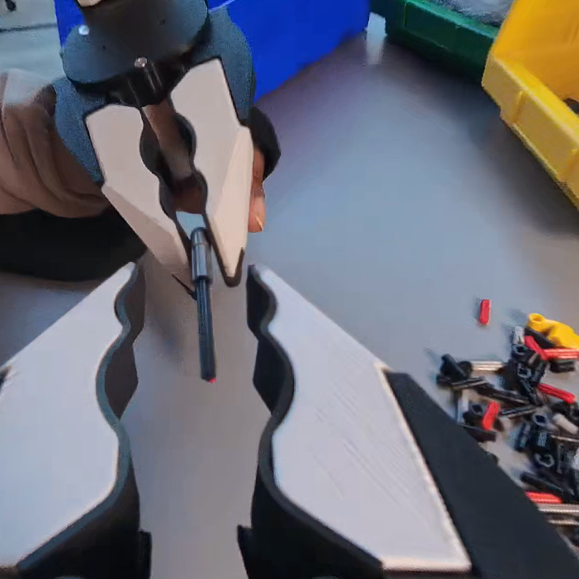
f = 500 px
Input: camera to the surface at (484, 299) distance pls
No need to be exact. Answer in a sentence.
Output: I'd say 0.31m.
Input: camera to the black axle at (205, 332) distance pls
No need to be exact. Answer in a sentence.
Output: That's 0.16m.
Input: Which has more distance from the camera: the connector at (198, 244) or the surface at (90, 254)? Tell me briefly.
Output: The surface at (90, 254).
Input: For the surface at (79, 71) and the surface at (327, 143), whose distance to the camera is larger? Tell me briefly.
Output: The surface at (327, 143).
Input: What depth does the camera see the surface at (295, 364) at? No need to be exact. Tell me briefly.
Output: Roughly 0.10m from the viewpoint.
